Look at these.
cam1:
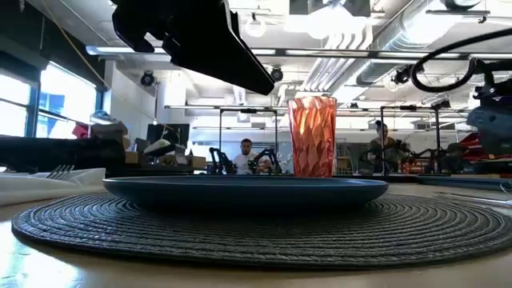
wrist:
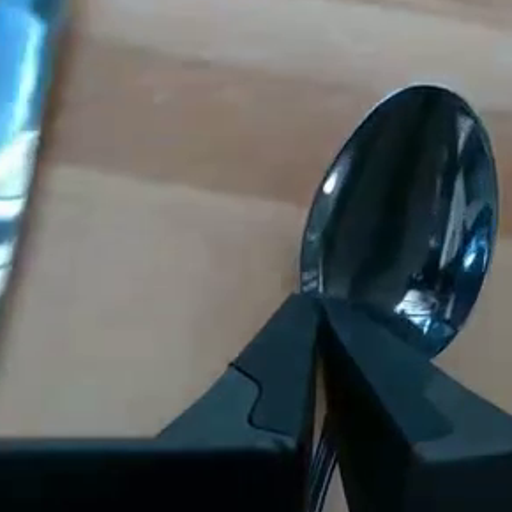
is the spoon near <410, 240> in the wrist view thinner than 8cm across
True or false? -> True
